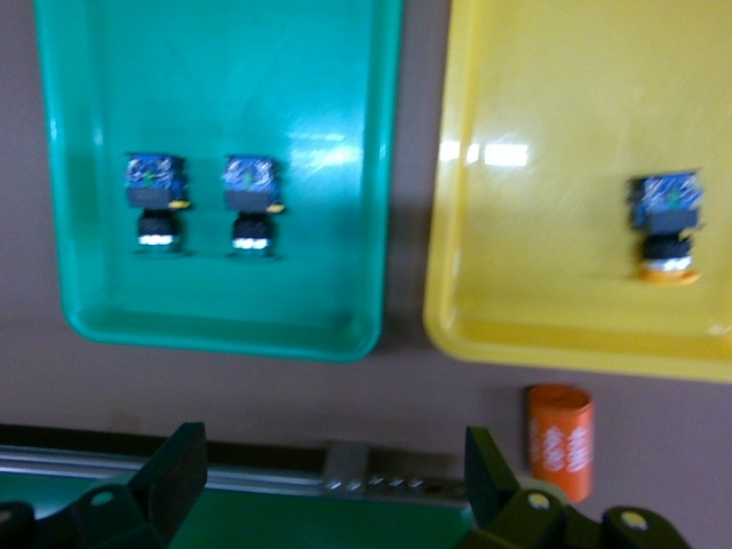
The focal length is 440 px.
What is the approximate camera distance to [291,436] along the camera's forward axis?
1.263ft

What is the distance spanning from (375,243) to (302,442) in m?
0.191

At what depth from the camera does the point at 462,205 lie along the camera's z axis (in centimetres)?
33.3

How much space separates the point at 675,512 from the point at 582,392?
0.487 feet

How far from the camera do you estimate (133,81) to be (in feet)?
1.087

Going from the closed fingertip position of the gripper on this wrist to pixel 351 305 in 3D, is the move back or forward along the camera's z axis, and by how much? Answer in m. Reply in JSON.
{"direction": "forward", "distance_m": 0.192}

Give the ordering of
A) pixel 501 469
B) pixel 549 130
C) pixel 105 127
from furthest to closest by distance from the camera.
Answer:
pixel 105 127, pixel 549 130, pixel 501 469

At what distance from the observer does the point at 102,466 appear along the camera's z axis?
33.8 cm

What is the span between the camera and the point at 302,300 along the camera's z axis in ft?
1.175

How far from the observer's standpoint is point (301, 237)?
34.8 centimetres

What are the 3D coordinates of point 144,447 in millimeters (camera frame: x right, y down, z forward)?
(-203, 155, 397)

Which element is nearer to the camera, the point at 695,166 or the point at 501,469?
the point at 501,469

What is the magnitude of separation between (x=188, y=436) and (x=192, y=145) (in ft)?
0.867

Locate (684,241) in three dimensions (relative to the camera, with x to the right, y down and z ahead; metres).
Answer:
(0.220, -0.024, 0.306)

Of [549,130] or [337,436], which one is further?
[337,436]

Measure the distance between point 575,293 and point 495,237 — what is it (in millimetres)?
78

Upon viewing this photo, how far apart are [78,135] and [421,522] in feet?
1.267

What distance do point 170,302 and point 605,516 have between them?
13.61 inches

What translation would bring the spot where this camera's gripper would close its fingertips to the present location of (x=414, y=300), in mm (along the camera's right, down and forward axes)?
(47, -41, 189)

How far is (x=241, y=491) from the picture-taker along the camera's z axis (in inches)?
12.64

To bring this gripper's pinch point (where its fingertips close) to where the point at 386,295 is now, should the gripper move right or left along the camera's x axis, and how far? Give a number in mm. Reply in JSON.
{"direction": "right", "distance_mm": 24}

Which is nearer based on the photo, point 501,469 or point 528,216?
point 501,469

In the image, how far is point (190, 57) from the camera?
1.066 feet

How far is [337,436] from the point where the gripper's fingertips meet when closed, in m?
0.232

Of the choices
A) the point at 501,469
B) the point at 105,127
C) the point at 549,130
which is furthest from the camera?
the point at 105,127

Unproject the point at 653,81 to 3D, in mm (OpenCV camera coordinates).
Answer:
(200, -137, 308)

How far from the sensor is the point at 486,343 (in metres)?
0.334
